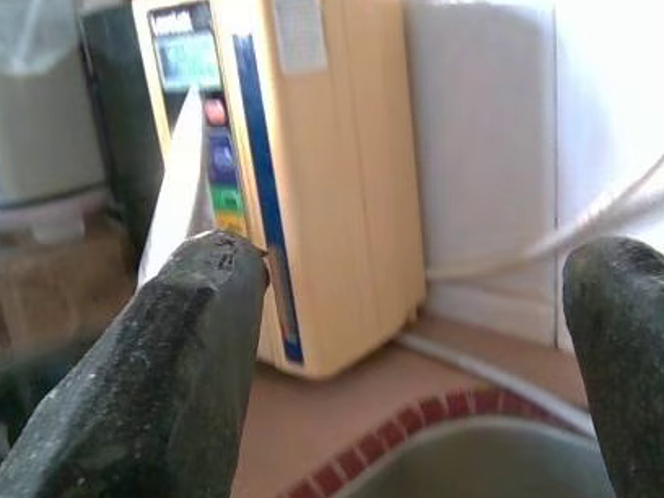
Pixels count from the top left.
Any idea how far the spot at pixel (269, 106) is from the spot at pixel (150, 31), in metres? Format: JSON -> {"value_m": 0.125}
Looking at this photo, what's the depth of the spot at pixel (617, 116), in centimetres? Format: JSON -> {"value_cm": 41.9}
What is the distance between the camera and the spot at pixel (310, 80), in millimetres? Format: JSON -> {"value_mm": 418}
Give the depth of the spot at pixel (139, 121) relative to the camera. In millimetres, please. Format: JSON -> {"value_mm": 524}
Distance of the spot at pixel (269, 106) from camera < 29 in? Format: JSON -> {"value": true}
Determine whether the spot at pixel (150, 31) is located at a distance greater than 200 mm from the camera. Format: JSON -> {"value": true}
